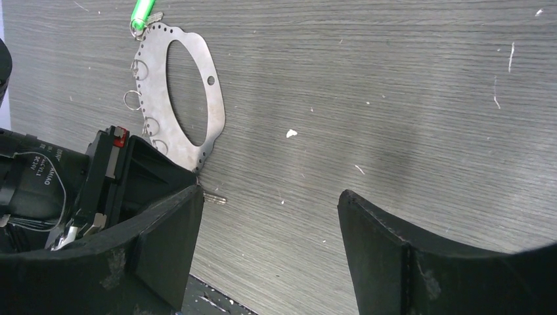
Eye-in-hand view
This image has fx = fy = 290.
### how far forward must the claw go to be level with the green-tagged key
23.9cm

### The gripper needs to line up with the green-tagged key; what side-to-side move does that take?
left by 14.6cm

